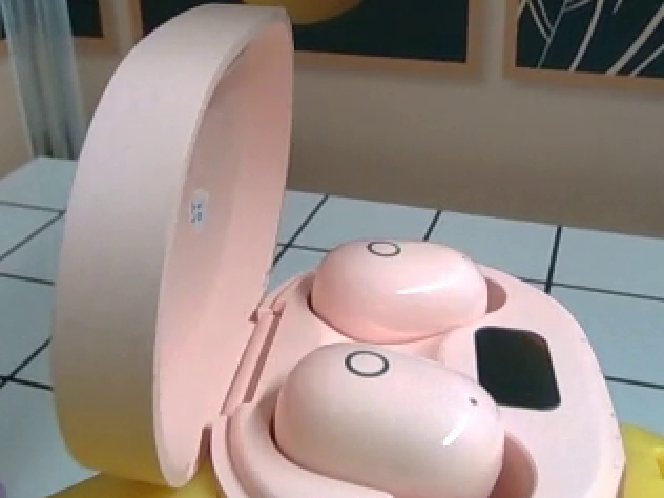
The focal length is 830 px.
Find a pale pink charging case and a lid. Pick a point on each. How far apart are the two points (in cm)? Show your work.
Pale pink charging case: at (135, 230), depth ≈ 5.9 cm
Lid: at (181, 167), depth ≈ 6.1 cm
Gap across the image ≈ 0.5 cm
Depth gap = 6.1 - 5.9 = 0.2 cm
Straight-line distance = √(gap across the image² + depth gap²) = √(0.5² + 0.2²) = 0.5 cm
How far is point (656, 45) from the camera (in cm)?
66.9
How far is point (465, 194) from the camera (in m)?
0.76
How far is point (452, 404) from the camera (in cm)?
7.2
